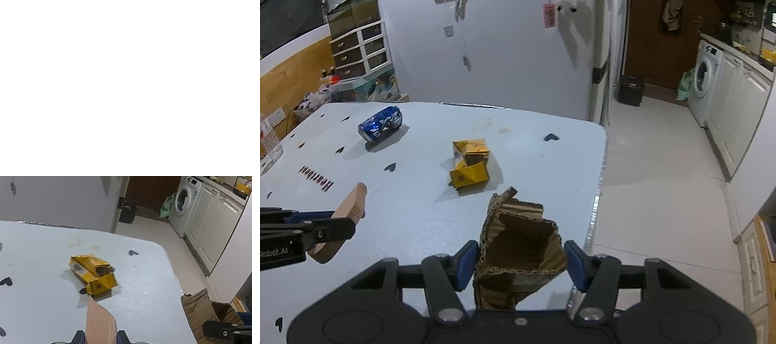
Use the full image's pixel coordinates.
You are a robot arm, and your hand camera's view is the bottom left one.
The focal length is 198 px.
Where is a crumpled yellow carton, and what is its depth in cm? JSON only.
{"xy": [92, 273], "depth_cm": 37.3}
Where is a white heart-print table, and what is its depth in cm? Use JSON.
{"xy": [22, 308], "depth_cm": 31.6}
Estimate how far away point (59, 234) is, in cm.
50.9
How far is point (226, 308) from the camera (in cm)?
22.5
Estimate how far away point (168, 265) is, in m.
0.486
